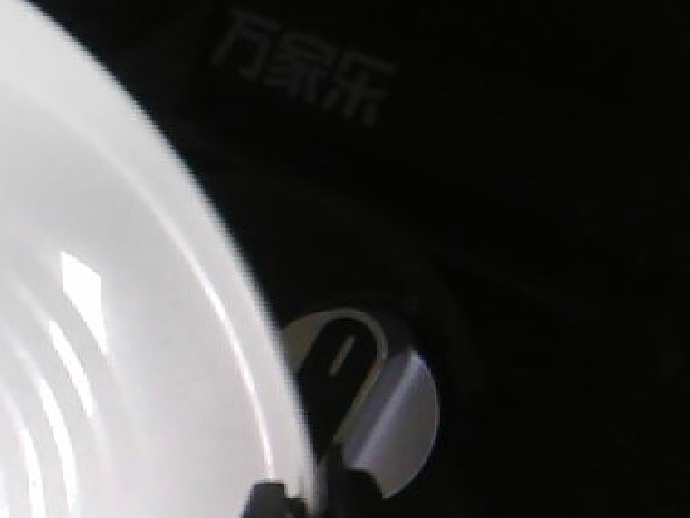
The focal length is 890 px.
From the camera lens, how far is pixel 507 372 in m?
0.19

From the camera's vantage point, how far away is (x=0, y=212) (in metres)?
0.13

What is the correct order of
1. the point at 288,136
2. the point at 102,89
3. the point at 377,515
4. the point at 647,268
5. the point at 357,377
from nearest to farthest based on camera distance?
the point at 377,515
the point at 102,89
the point at 357,377
the point at 647,268
the point at 288,136

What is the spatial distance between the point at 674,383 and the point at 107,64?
0.15 m

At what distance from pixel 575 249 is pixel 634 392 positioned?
32 millimetres

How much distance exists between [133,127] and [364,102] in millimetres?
69

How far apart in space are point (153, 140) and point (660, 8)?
0.356 feet

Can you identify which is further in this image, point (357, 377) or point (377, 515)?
point (357, 377)

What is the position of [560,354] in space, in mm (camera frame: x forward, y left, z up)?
(192, -46, -20)

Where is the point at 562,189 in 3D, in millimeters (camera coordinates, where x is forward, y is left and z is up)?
(195, -46, 15)

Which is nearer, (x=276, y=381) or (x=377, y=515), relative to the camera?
(x=377, y=515)

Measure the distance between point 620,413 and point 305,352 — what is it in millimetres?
69

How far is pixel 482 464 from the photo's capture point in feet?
0.64

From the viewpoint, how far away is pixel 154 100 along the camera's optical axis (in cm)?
22.2

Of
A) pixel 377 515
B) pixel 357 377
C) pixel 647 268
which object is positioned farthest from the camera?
pixel 647 268

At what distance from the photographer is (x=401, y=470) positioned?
0.18 meters

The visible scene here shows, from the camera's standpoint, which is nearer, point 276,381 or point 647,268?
point 276,381

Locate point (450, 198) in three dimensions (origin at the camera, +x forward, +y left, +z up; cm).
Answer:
(20.1, -2.3, 1.3)

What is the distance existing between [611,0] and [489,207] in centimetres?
4.9

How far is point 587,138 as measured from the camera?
0.639 feet

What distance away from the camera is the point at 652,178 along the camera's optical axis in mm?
191

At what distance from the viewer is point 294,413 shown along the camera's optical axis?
12.8cm

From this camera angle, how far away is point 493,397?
0.639ft
